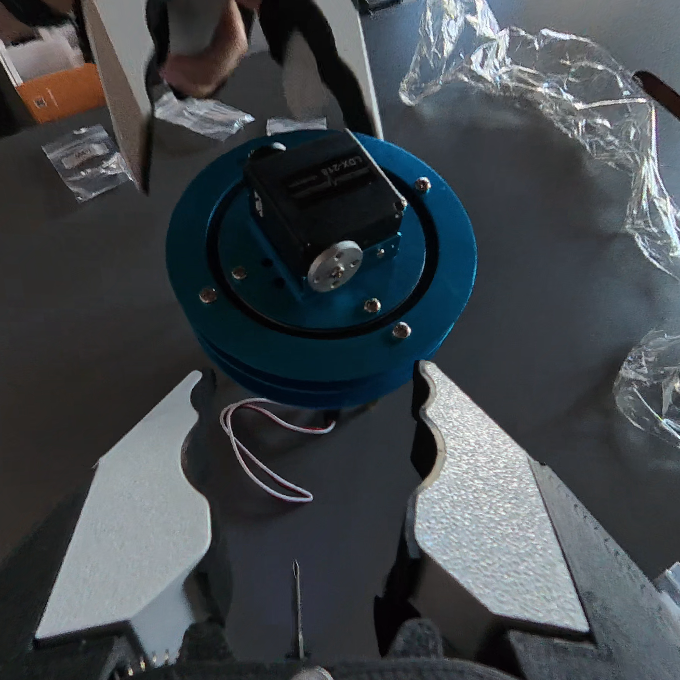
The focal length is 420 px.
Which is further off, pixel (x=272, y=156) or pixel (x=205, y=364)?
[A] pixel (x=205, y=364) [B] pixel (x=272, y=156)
A
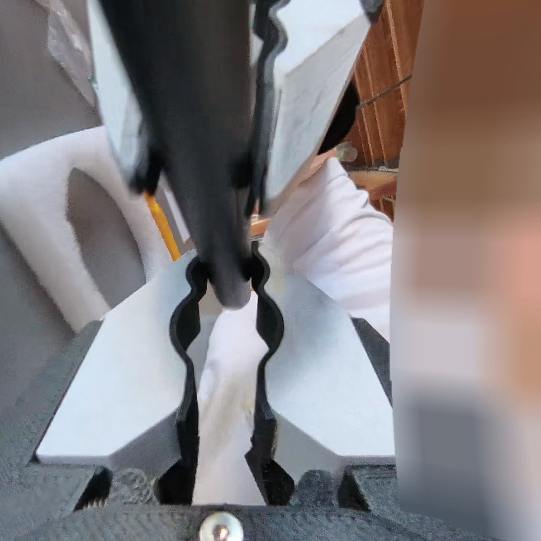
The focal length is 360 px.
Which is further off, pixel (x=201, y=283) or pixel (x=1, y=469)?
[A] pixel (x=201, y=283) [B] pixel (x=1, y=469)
A
